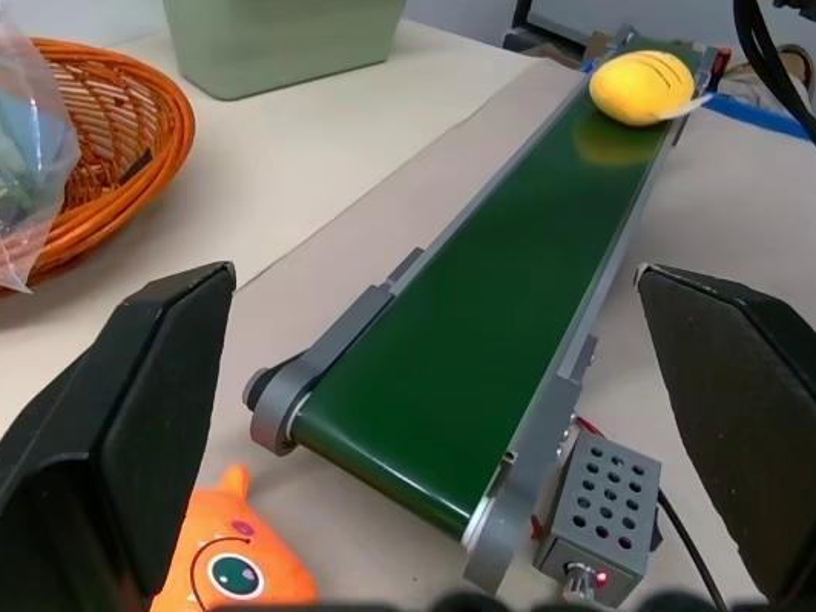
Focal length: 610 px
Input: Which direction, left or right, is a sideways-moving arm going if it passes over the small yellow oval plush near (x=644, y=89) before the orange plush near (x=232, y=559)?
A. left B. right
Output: A
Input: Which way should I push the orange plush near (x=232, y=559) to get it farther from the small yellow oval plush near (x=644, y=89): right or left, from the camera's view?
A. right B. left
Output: B
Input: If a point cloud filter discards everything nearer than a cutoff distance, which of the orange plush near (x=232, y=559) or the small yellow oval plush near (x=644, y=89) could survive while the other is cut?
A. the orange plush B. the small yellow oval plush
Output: B
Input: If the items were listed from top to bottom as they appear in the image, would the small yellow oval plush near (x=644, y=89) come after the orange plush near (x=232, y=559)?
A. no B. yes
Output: A
